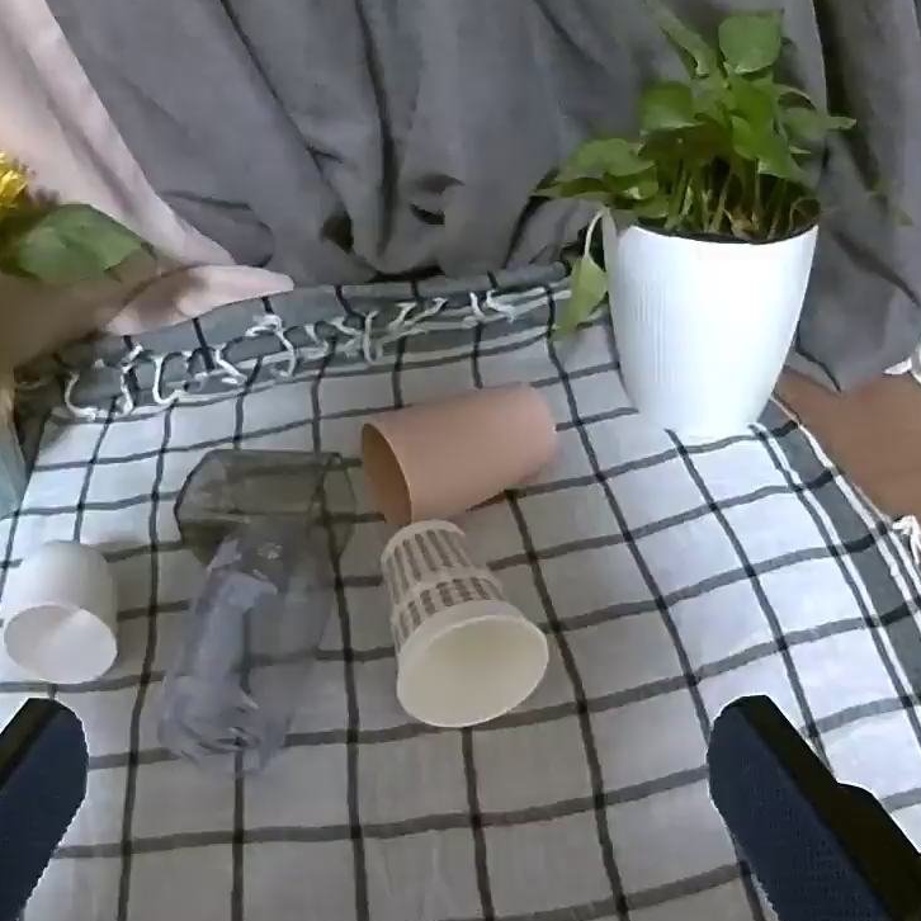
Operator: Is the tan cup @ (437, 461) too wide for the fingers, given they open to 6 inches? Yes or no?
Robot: no
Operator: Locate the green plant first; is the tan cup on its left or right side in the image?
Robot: left
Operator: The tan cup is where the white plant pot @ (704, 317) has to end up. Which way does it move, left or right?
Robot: left
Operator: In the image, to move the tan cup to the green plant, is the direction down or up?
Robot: up
